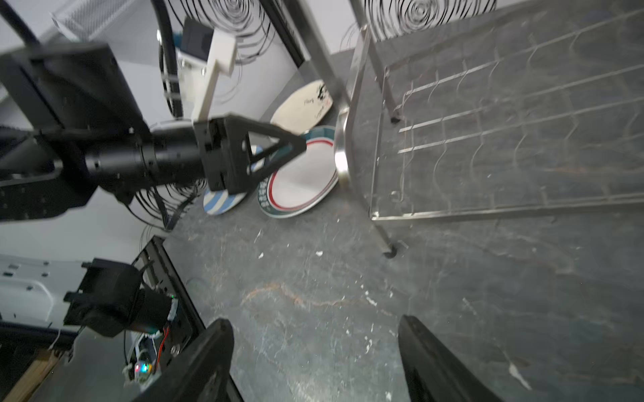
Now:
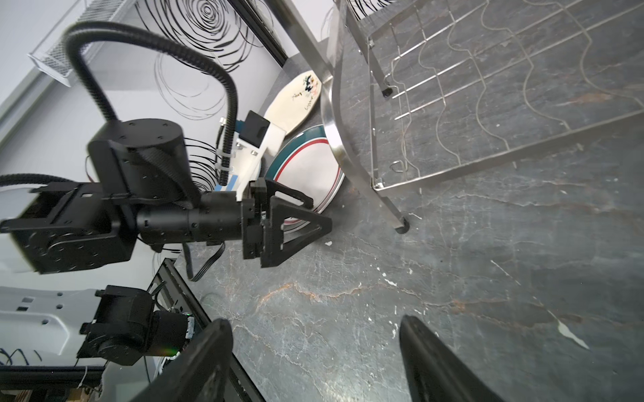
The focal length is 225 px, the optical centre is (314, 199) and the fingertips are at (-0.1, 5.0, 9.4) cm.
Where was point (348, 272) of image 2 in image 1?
[334, 284]
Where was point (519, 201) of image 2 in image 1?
[495, 250]
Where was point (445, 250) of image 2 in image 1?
[425, 281]
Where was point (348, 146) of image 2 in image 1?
[351, 166]
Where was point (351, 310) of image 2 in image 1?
[331, 320]
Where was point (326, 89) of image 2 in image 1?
[341, 120]
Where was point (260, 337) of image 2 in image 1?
[241, 331]
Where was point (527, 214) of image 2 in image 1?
[500, 263]
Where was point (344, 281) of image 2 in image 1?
[329, 292]
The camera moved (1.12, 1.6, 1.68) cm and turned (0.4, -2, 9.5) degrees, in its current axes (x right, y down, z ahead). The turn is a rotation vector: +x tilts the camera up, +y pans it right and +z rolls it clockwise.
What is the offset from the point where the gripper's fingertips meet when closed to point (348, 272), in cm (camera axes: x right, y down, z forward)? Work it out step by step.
Match in image 1: (334, 284)
Lens distortion: small
With the camera's turn undone = (334, 284) rotated by (-0.4, 2, -9.5) degrees = (356, 281)
Parallax in y = 281 - 272 = 9 px, too small to triangulate
Estimated depth ≈ 27.0 cm
Right of the camera ≈ 4.1 cm
Down from the camera ≈ 8.2 cm
Offset = (right, down, depth) - fingertips = (4.1, 8.2, 27.0) - (-0.1, 5.0, 9.4) = (4.2, 3.2, 17.6) cm
If I closed now, would that point be between the fingertips? no
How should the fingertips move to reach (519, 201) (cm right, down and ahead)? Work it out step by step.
Match in image 1: (495, 250)
Lens distortion: small, but non-square pixels can throw off triangulation
Estimated depth ≈ 19.8 cm
Right of the camera = (x - centre x) × depth / focal length = (519 - 314) × 19.8 / 225 = 18.0 cm
Down from the camera = (y - centre y) × depth / focal length = (201 - 199) × 19.8 / 225 = 0.2 cm
Offset = (right, down, depth) - fingertips = (18.0, 0.2, 19.8) - (-0.1, 5.0, 9.4) = (18.1, -4.8, 10.4) cm
If I closed now, would that point be between the fingertips? no
